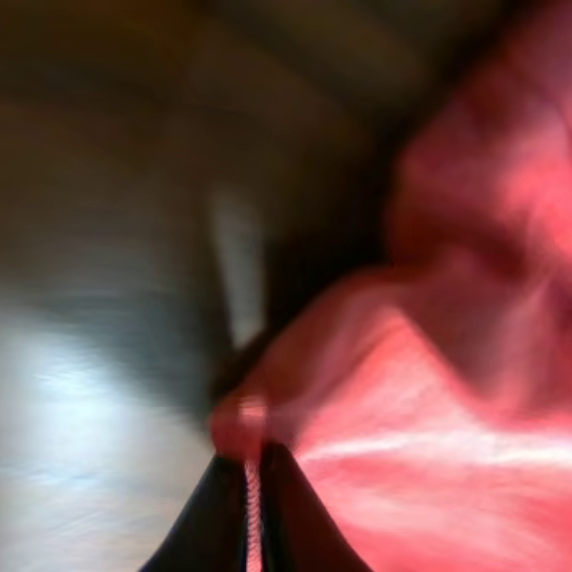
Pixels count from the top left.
to reach the red fabric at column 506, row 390 the gripper should move how much each direction in its frame -> Right: 0.046 metres, then up: 0.015 metres, then forward: 0.004 metres.
